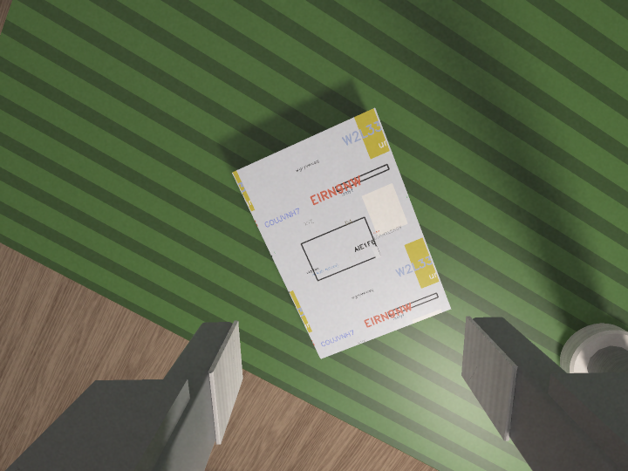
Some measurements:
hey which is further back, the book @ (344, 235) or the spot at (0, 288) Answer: The spot at (0, 288).
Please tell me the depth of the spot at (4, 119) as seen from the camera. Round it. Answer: 38 cm.
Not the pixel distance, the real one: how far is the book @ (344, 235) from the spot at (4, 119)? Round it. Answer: 39 cm.
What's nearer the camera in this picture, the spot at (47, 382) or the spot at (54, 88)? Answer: The spot at (54, 88).
